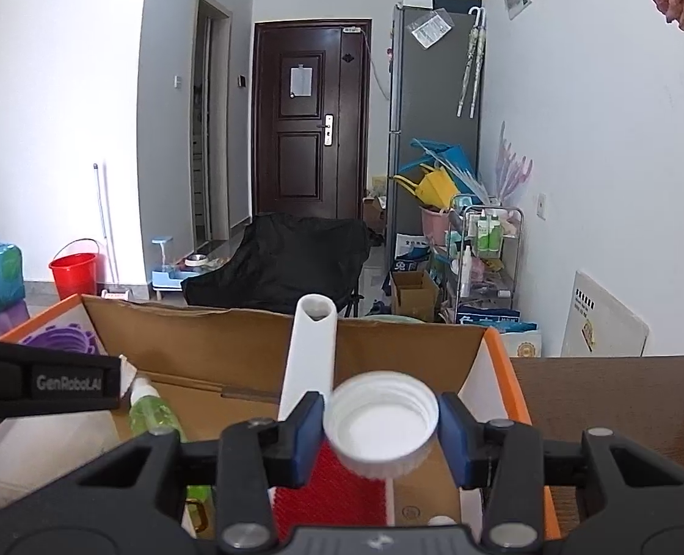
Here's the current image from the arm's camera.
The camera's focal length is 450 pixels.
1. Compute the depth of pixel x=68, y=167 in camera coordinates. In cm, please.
239.6 cm from the camera.
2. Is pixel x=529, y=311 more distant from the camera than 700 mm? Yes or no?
Yes.
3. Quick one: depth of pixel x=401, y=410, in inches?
The camera is 5.5 in from pixel x=401, y=410.
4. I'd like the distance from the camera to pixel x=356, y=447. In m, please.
The camera is 0.127 m from pixel x=356, y=447.
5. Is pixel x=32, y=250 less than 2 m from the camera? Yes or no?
No.
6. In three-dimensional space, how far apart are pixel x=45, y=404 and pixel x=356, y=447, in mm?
About 102 mm apart.
